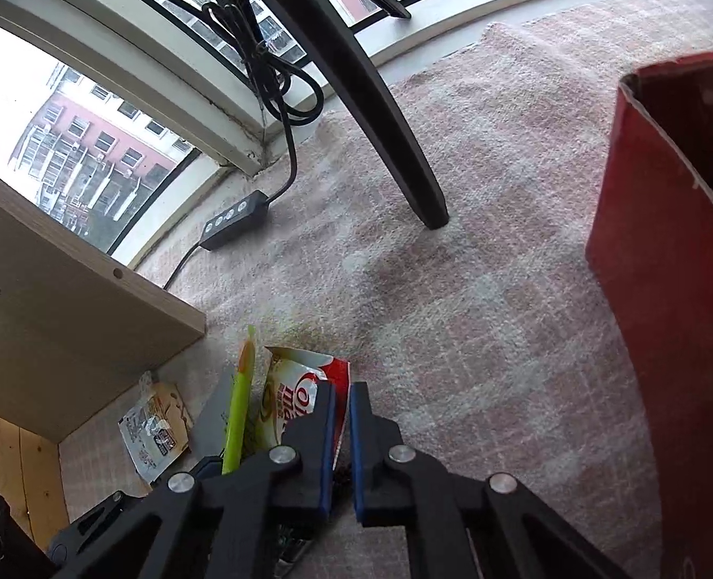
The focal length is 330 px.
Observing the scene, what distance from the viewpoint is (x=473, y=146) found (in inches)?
5.98

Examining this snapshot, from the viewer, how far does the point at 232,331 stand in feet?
0.64

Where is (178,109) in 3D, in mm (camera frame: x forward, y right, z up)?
(170, -114, 120)

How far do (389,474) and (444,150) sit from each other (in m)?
0.15

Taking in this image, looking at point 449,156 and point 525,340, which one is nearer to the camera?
point 525,340

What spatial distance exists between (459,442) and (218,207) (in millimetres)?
240

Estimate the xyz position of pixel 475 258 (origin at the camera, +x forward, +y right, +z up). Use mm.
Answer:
(135, 51, 14)

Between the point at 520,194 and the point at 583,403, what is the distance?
0.09 meters

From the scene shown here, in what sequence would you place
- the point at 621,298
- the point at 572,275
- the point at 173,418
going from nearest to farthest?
the point at 621,298, the point at 572,275, the point at 173,418

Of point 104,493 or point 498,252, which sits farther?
point 104,493

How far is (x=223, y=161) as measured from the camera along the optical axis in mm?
241

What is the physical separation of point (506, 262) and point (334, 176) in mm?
113

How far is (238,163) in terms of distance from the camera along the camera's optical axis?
0.23 metres

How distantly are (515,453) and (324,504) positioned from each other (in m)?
0.08

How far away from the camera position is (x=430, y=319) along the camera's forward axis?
137 millimetres

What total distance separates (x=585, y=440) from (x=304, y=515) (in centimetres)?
10.2

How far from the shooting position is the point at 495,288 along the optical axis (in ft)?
0.42

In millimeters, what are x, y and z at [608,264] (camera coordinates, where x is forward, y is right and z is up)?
(87, 86, 10)

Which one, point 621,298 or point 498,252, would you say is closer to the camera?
point 621,298

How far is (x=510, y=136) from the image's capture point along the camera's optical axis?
5.63 inches

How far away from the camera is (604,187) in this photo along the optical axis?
67mm

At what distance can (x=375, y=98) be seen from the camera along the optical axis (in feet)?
0.36

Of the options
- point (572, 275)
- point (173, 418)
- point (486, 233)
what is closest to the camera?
point (572, 275)
